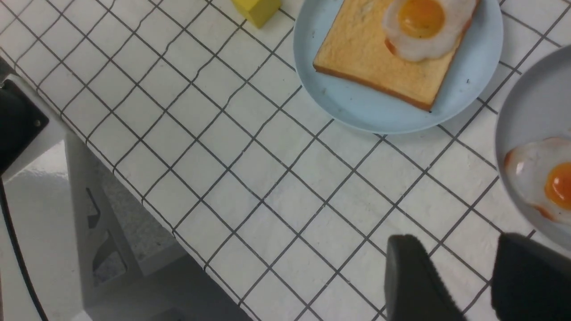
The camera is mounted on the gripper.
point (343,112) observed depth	0.389m
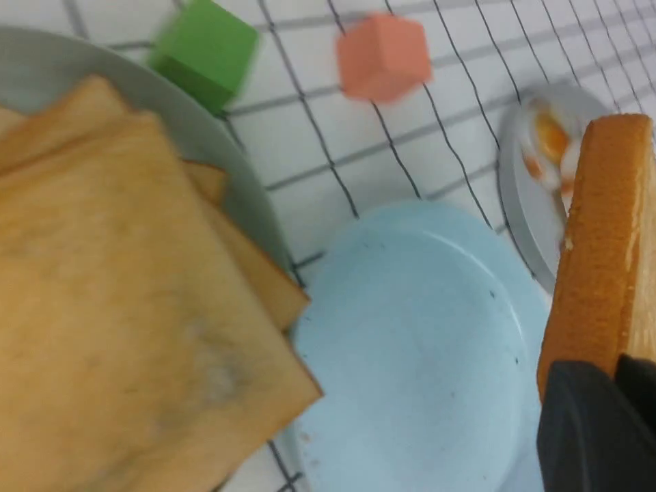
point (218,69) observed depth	0.248m
